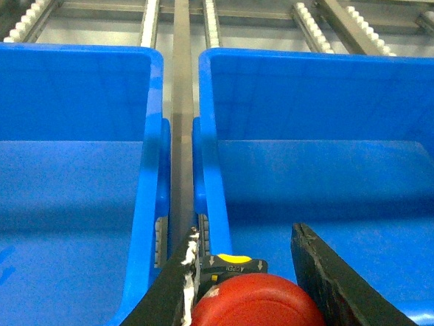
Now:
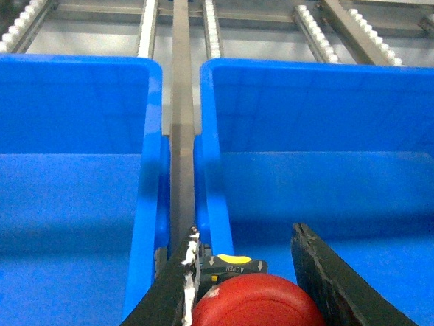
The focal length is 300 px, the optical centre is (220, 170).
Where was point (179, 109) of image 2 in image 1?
[179, 100]
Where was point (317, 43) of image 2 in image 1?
[315, 39]
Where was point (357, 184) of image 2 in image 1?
[350, 171]
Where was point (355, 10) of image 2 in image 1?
[352, 8]
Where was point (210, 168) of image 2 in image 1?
[206, 144]
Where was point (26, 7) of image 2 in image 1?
[32, 5]
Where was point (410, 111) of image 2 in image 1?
[399, 100]
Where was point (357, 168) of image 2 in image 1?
[350, 156]
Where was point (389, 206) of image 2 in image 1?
[380, 191]
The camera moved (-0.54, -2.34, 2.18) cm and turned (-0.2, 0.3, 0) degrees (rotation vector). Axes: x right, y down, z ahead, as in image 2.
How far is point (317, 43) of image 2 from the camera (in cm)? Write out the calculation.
Match in image 1: (315, 39)
Lens distortion: small
With the camera's turn undone = (315, 39) rotated by (0.2, -0.3, 0) degrees = (313, 38)
Disparity in y = 38 - 43 = -5 px, too small to triangulate
Depth by eye ≈ 80.8 cm
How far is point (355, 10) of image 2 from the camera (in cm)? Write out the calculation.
Match in image 1: (352, 8)
Lens distortion: small
With the camera's turn undone = (352, 8) rotated by (0.2, -0.3, 0) degrees = (350, 7)
Disparity in x = 350 - 355 = -5 px, too small to triangulate
Depth by eye ≈ 93.7 cm
